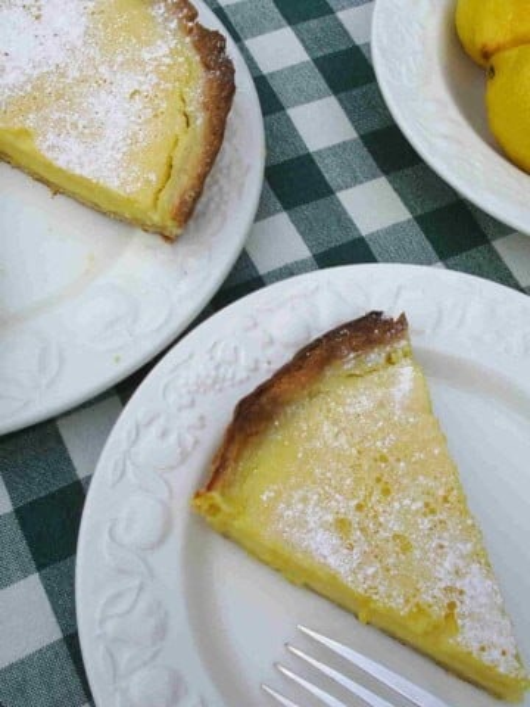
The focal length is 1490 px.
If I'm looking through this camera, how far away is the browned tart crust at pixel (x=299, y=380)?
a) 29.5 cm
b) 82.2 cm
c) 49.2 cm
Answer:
c
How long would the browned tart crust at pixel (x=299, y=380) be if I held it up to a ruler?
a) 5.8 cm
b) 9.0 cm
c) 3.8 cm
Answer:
b
